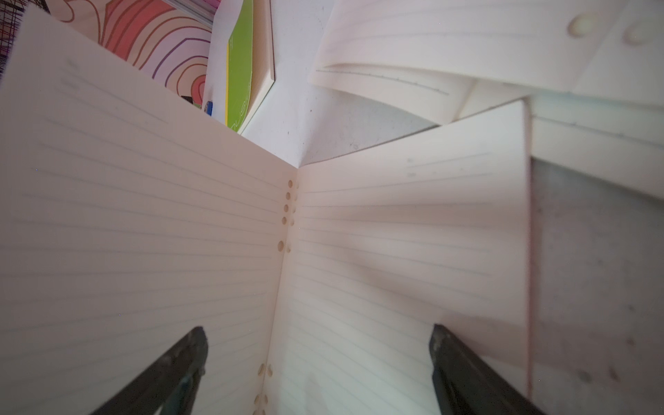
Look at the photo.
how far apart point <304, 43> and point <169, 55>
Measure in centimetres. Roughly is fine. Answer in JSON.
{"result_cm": 57}

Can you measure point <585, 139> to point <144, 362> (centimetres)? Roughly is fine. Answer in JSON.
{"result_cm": 20}

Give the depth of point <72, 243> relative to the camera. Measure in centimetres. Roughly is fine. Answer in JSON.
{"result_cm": 9}

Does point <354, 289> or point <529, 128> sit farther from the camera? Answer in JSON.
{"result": "point <354, 289>"}

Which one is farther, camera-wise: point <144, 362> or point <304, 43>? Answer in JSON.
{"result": "point <304, 43>"}

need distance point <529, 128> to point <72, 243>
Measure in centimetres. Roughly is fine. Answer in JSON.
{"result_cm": 18}

